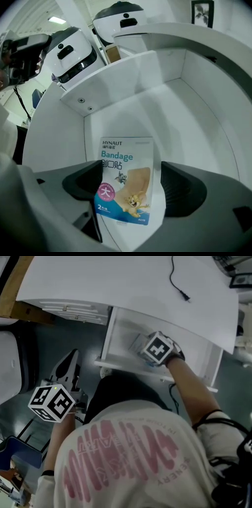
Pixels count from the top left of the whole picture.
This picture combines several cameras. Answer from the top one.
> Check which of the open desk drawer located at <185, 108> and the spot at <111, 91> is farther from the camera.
The spot at <111, 91> is the more distant one.
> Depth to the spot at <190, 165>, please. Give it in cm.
Depth: 8 centimeters.
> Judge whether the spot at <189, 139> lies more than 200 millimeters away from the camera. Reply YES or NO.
NO
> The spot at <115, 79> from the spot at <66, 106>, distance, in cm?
13 centimeters or so.
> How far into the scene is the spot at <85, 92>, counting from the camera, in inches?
Maybe 5 inches.
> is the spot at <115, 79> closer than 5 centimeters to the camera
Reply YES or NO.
NO
